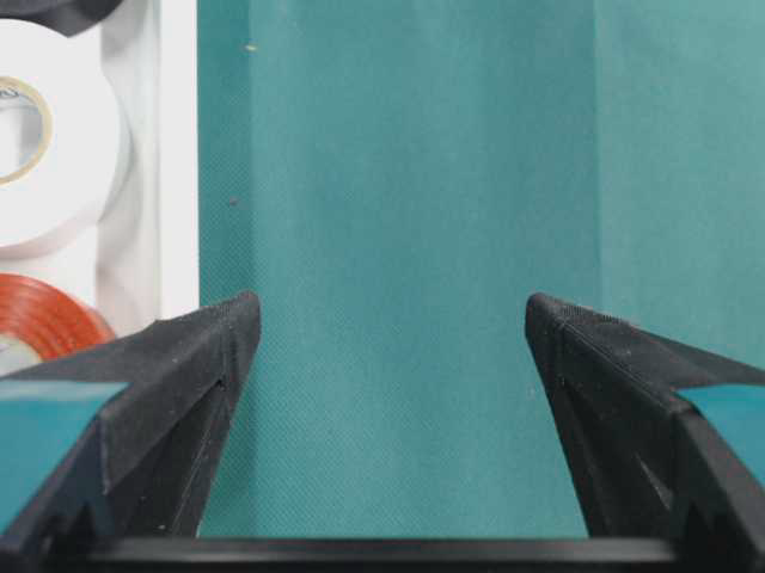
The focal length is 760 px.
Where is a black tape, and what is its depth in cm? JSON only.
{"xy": [69, 18], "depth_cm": 25.6}
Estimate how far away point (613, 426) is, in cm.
11.4
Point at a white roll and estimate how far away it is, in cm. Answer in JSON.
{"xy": [60, 190], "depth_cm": 23.6}
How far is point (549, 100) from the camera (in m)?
0.268
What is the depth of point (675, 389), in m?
0.100
